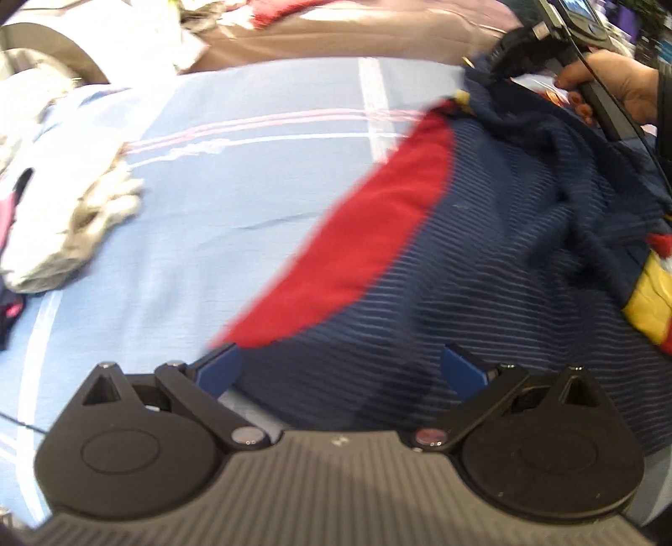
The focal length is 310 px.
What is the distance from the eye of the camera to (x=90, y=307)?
18.8cm

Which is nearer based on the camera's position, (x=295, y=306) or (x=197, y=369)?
(x=197, y=369)

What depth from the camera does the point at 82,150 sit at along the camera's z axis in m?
0.238

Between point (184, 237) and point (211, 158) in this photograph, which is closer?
point (184, 237)

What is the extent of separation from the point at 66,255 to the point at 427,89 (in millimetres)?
437

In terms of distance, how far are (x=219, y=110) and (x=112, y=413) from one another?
0.367 m

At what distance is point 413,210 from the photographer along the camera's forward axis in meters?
0.215

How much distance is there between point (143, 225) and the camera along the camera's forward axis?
232 mm

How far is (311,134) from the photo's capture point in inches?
11.62

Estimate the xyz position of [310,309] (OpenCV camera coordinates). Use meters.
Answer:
(-0.015, 0.024, 0.180)

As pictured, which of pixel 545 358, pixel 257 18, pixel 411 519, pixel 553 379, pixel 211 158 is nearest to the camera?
pixel 411 519

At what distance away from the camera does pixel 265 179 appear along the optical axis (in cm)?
25.9

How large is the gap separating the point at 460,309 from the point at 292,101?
0.995ft

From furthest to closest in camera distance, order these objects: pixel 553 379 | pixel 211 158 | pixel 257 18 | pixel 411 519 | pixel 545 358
pixel 257 18 → pixel 211 158 → pixel 545 358 → pixel 553 379 → pixel 411 519

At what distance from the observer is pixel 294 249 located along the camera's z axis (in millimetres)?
219

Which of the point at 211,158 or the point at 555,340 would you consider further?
the point at 211,158

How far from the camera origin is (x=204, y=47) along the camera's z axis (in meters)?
0.849

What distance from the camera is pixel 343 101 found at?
331mm

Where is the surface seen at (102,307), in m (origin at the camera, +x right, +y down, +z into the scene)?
(-0.177, 0.030, 0.189)

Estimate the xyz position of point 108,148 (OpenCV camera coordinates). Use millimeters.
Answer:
(-256, -135, 267)

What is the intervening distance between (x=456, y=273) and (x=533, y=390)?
10.5 centimetres

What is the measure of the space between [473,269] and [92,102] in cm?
70.9

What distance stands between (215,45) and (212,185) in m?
0.999
